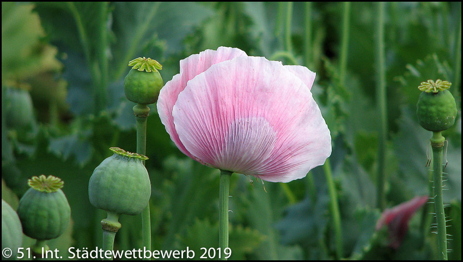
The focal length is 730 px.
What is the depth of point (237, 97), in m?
0.444
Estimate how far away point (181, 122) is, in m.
0.442
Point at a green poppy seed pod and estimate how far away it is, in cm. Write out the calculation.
Location: (120, 183)
Edge pixels: (109, 212), (132, 153)
Size in pixels = √((132 - 109)² + (212 - 153)²) = 63 px
Actual size ≈ 3.6 cm
Distance = focal length × actual size / size in pixels = 730 × 3.6 / 63 = 41.7 cm
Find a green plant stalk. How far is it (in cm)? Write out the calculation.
Location: (141, 150)
Edge pixels: (140, 103), (148, 259)
Size in pixels = √((148 - 140)² + (259 - 103)²) = 156 px
Actual size ≈ 9.8 cm
Distance = focal length × actual size / size in pixels = 730 × 9.8 / 156 = 45.9 cm
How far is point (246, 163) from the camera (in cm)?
45.6
